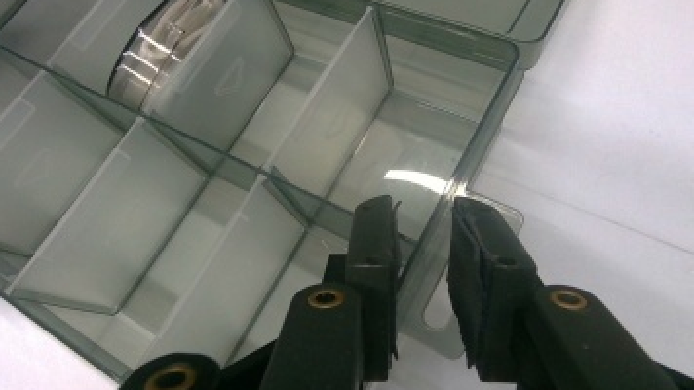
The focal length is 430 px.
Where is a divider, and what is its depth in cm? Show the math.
Pixel: (90, 262)
Edge pixels: (59, 304), (175, 150)
Size in pixels = √((175 − 59)² + (304 − 150)²) = 193 px
True size ≈ 6.0 cm
Depth = focal length × true size ÷ size in pixels = 430 × 6.0 ÷ 193 = 13.4 cm
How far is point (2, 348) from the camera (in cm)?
15.8
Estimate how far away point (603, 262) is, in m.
0.136
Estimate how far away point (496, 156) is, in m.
0.154
